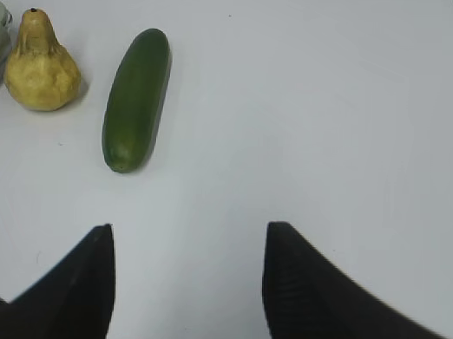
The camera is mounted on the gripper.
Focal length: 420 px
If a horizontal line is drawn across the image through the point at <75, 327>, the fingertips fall above it.
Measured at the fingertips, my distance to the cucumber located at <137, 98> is 287mm.
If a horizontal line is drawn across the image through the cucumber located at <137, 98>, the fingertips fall below it.
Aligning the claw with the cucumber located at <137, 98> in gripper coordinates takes 43mm left and 33mm down.
